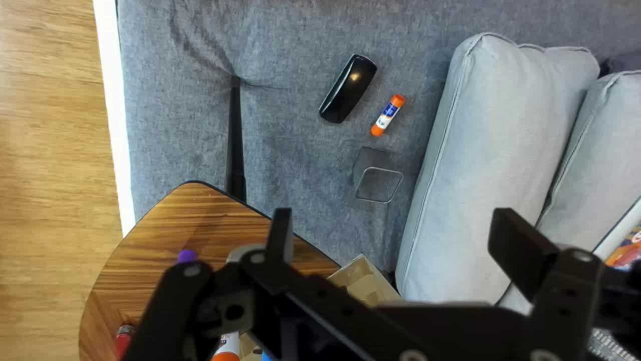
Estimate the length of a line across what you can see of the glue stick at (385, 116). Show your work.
True span: about 10.1 cm
Edges: (373, 134), (400, 96)
Apparent span = sqrt((400 - 373)^2 + (134 - 96)^2) = 47 px
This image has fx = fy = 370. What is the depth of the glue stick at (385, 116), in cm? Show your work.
Distance from the camera = focal length * true span / apparent span = 370 * 10.1 / 47 = 79.5 cm
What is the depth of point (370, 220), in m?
0.950
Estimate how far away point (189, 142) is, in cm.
77.7
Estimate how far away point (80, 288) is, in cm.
137.8
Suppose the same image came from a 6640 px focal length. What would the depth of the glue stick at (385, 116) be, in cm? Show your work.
Distance from the camera = focal length * true span / apparent span = 6640 * 10.1 / 47 = 1426.9 cm
